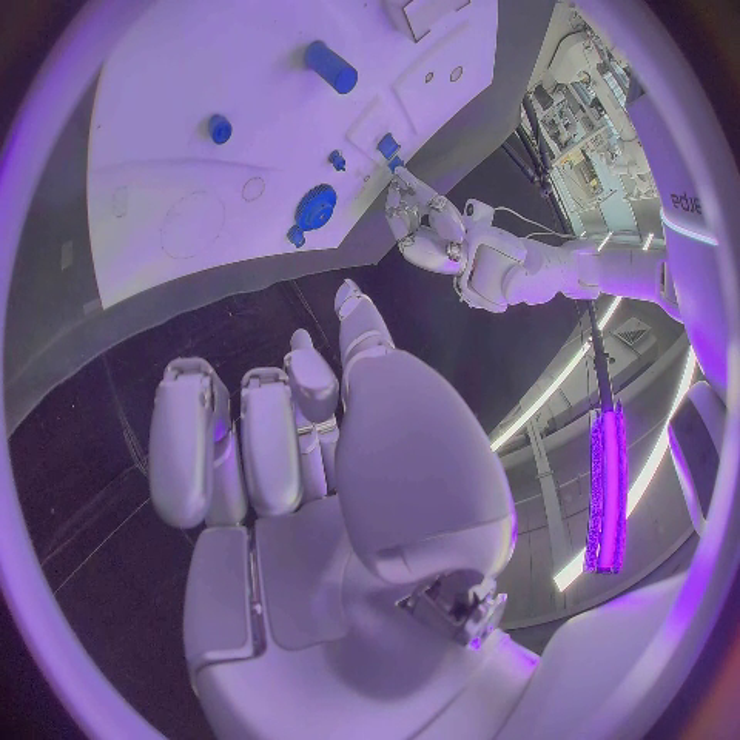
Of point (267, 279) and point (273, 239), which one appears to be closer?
point (273, 239)

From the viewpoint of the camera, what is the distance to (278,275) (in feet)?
1.09

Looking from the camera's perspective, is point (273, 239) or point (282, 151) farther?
point (273, 239)

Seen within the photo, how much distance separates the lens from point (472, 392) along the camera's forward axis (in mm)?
999

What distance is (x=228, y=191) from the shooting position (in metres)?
0.14

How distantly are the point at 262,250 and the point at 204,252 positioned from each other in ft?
0.30

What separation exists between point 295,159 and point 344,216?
178mm

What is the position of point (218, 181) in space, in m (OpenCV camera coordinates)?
(-0.119, -0.124, 0.119)

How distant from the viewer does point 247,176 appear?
138mm

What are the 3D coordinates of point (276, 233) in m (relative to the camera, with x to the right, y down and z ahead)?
(-0.114, -0.143, 0.239)

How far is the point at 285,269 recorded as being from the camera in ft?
1.11

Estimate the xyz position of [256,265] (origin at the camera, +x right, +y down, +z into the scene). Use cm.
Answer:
(-15.3, -11.9, 26.3)

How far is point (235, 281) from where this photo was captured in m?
0.25

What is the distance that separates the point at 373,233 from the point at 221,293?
38.1 cm

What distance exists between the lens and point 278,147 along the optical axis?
135 mm

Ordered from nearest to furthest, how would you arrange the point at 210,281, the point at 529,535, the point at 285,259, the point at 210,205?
the point at 210,205
the point at 210,281
the point at 285,259
the point at 529,535

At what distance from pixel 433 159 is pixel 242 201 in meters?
0.38

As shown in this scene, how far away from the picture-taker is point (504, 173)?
482mm

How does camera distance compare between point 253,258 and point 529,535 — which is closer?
point 253,258

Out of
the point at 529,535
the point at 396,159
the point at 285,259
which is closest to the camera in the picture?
the point at 396,159

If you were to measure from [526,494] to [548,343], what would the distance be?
2129mm

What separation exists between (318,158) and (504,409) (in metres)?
1.24

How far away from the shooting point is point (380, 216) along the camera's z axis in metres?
0.42
